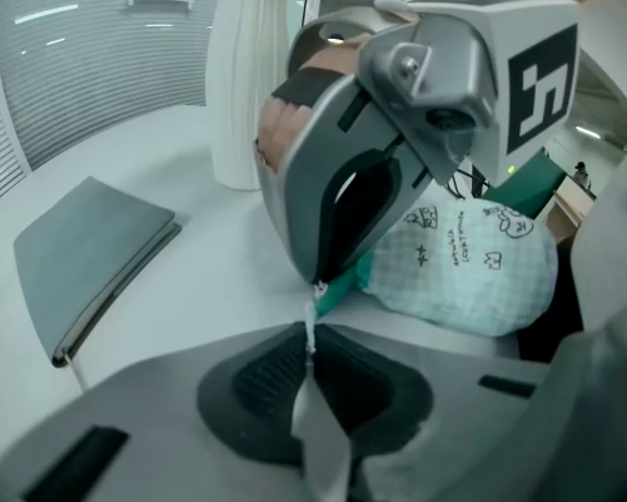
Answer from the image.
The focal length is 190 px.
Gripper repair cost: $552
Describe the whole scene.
A gripper camera looks out over a white table, with grey jaws holding a thin strip or cord. A pale green checked fabric item with printed drawings lies on the right, and a grey-green notebook lies on the left. Blinds and a white curtain-like object are in the background.
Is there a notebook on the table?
Yes, there is a notebook on the table.
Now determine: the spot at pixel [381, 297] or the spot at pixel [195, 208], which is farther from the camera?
The spot at pixel [195, 208] is further.
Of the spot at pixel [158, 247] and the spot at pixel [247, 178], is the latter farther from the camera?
Yes.
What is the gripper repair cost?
$552
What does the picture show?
It shows a grey gripper above a white table with a checked fabric item and a notebook.
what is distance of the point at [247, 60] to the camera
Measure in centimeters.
10.4 cm from the camera.
